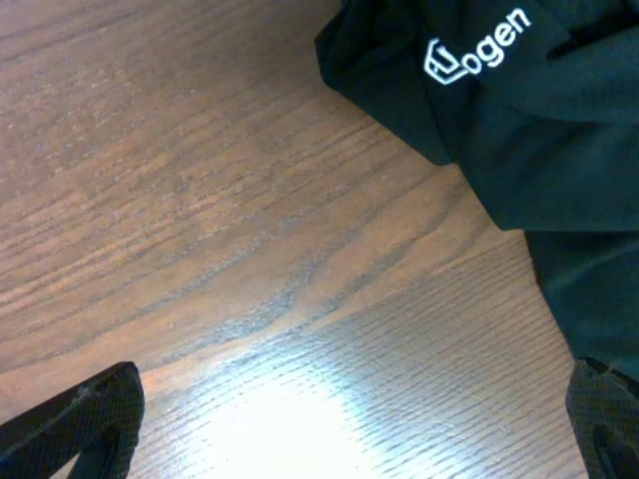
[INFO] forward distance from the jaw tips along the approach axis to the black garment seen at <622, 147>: 136 millimetres.
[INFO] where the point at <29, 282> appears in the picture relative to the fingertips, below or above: Above.
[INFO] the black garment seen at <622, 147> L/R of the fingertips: Right.
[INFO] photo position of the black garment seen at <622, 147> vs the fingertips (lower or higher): Higher.
